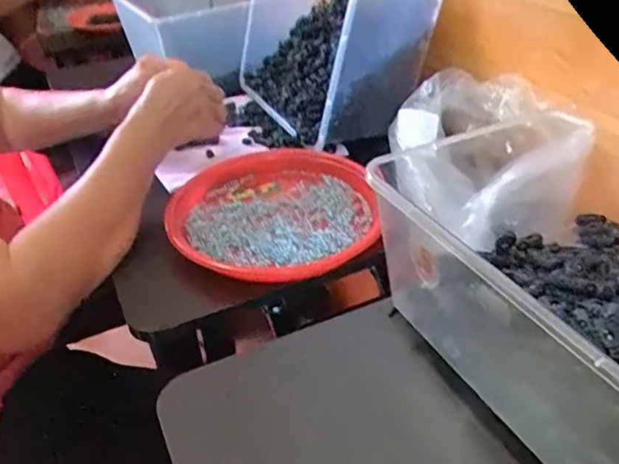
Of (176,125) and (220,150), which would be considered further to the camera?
(220,150)

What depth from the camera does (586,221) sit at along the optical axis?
0.583 meters

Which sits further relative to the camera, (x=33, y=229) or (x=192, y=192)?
(x=192, y=192)

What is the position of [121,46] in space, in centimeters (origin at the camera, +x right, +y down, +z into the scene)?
(-46.0, -45.3, 136.3)

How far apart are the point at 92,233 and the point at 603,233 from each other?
0.512 meters

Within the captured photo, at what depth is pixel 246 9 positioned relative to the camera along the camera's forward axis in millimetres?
962

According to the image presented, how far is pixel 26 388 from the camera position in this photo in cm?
65.0

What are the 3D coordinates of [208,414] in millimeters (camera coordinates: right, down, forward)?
(-83, 151, 463)

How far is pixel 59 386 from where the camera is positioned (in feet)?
2.125

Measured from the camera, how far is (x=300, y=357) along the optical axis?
1.541 ft

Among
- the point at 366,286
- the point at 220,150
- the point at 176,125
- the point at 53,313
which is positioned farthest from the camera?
the point at 220,150

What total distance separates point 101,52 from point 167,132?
0.787 meters

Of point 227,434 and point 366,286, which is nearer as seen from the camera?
point 227,434

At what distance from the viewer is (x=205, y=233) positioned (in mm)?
608

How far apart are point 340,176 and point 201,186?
6.79 inches

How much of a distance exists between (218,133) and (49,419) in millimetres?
417

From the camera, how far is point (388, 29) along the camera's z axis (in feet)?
2.329

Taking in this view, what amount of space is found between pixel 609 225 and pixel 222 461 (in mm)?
439

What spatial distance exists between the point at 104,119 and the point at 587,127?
64.7 centimetres

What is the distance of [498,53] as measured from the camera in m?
0.714

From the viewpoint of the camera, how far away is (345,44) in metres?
0.674

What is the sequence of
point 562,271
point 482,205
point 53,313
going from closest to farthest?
point 562,271
point 482,205
point 53,313

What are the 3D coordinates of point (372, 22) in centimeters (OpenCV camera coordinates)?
(7.7, -25.7, 68.8)
